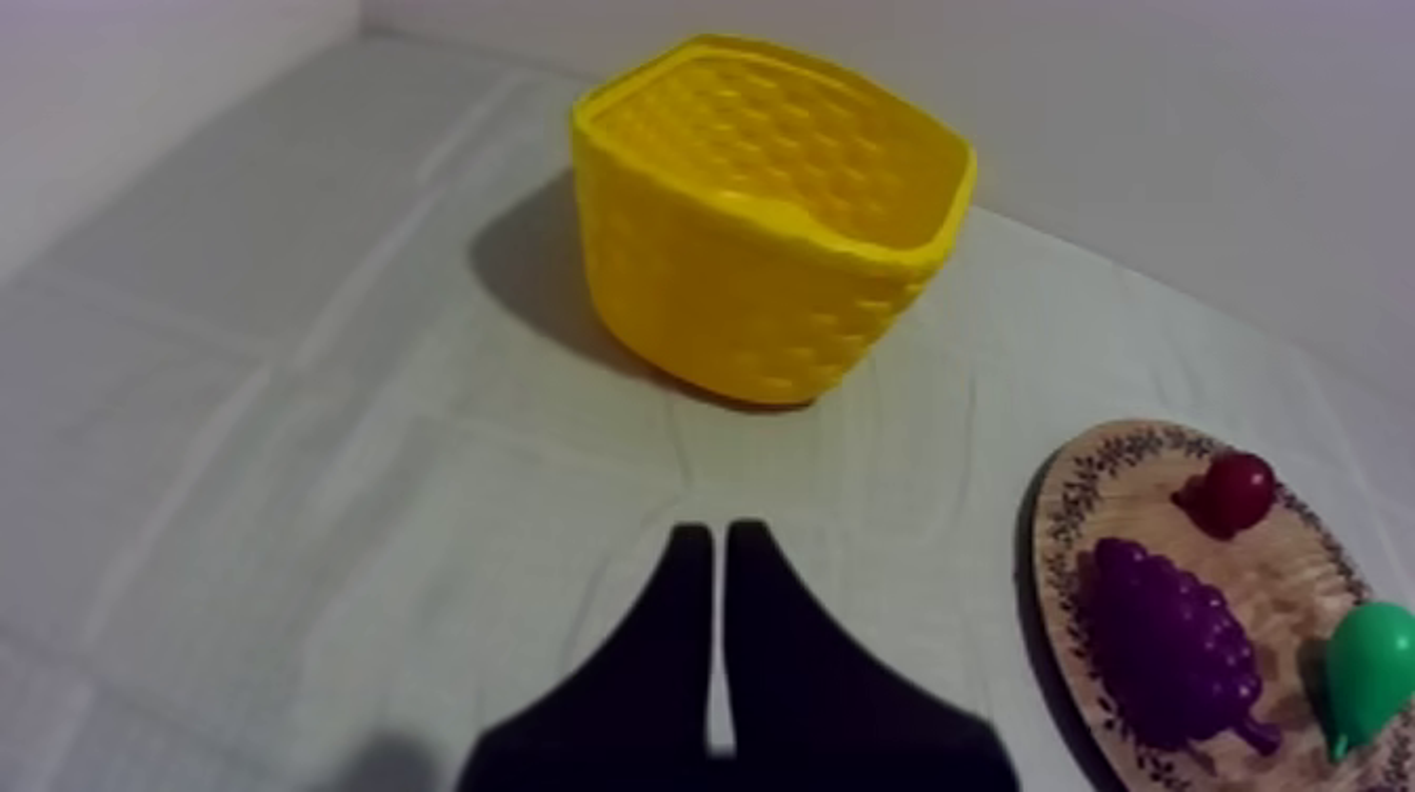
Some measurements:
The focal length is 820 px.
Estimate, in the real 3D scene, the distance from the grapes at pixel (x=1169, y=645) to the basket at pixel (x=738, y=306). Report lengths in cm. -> ~25.0 centimeters
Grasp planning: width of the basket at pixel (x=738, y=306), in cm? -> ~18.2 centimeters
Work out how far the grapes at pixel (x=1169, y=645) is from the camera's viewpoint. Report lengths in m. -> ~0.309 meters
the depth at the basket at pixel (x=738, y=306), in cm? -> ~36.1 centimeters
